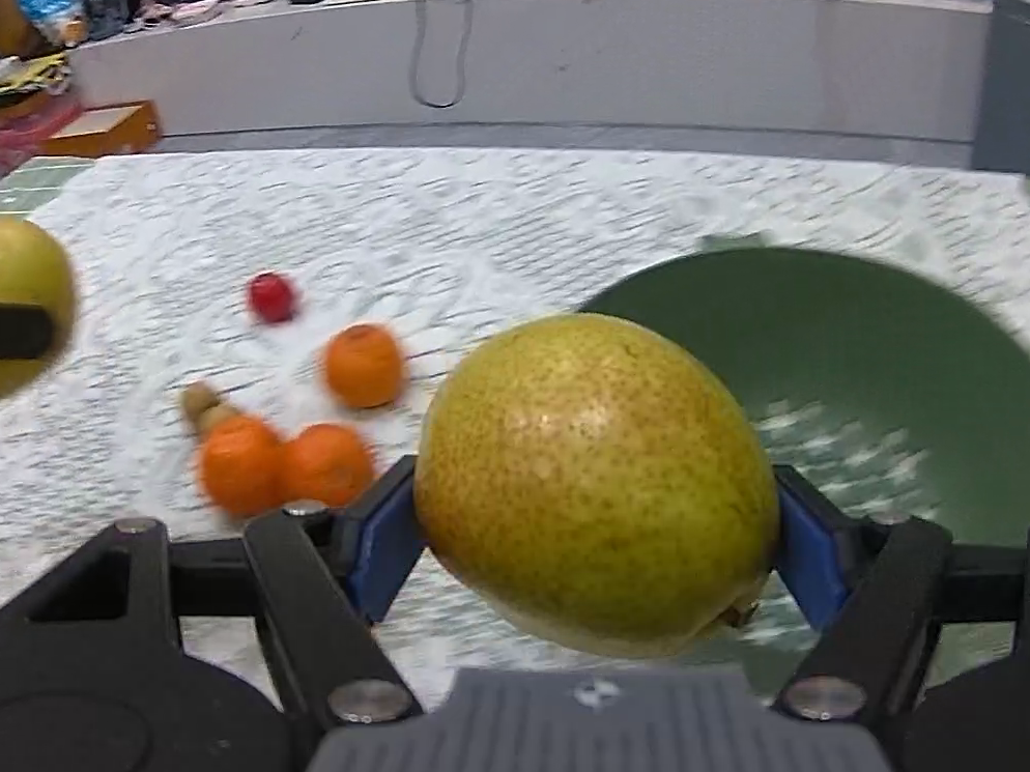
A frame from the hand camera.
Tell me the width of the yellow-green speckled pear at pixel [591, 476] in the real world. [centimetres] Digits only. 6.1
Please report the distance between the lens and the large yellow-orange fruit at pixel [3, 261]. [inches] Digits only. 8.2
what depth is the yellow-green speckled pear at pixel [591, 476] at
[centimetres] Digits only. 10.7
